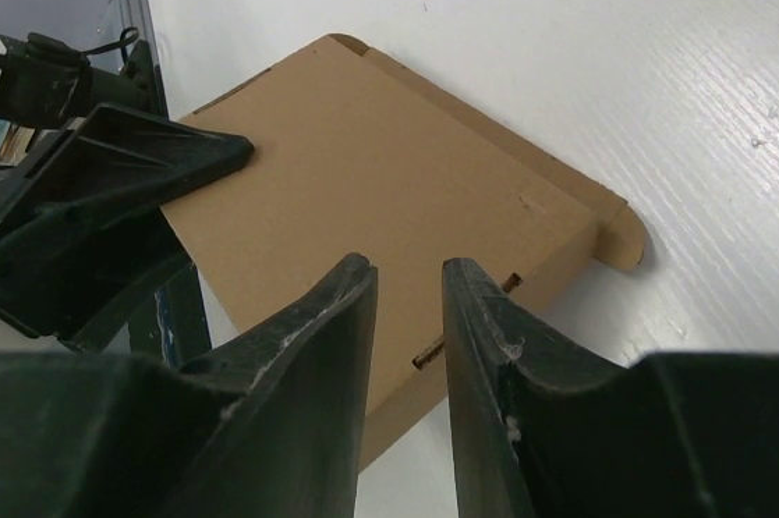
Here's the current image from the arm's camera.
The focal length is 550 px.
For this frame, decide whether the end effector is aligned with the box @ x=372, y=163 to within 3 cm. no
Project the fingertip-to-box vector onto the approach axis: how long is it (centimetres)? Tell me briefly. Close to 9.1 cm.
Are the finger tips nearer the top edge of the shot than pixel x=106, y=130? No.
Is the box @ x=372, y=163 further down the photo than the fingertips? No.
